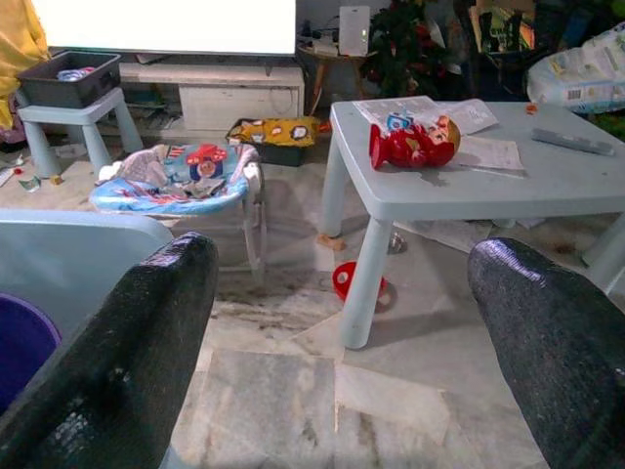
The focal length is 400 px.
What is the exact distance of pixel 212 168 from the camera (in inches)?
55.46

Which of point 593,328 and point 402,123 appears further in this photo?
point 402,123

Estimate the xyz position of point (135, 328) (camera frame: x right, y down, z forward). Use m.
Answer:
(-0.027, 0.016, 0.062)

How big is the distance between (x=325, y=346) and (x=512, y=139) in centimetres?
71.7

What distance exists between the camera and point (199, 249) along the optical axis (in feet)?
0.291

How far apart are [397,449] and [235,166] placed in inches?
38.93

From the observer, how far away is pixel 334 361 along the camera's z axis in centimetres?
103.1

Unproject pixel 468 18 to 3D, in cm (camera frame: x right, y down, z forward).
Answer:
(57.3, -76.2, 144.1)

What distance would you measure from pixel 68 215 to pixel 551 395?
0.452m

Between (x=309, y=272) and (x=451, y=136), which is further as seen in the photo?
(x=309, y=272)

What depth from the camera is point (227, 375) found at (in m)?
0.990

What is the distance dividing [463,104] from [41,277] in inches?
40.78

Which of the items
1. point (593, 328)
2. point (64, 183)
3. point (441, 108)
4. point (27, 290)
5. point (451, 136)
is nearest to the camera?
point (593, 328)

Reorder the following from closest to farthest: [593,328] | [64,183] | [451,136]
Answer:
[593,328] → [451,136] → [64,183]

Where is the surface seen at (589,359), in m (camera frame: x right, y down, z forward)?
(0.043, 0.020, 0.062)

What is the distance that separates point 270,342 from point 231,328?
0.390 feet

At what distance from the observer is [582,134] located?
1040 millimetres

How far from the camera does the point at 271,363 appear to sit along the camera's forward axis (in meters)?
1.018

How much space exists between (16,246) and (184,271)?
42.1cm

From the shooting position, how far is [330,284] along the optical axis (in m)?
1.242

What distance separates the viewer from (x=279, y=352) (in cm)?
104.7

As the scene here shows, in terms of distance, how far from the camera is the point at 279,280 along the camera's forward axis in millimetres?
1244
